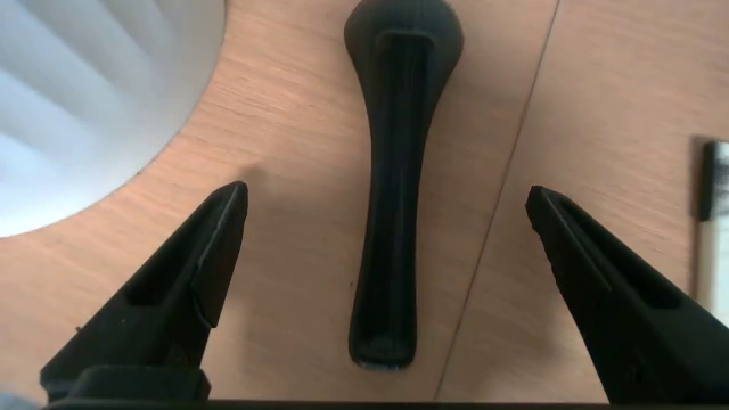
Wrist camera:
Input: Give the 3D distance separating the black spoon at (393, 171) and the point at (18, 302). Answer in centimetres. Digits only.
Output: 13.5
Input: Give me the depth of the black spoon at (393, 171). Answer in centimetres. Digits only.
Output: 12.9
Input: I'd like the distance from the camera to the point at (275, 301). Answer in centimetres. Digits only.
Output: 13.0
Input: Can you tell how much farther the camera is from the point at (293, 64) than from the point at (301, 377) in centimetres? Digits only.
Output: 2.1
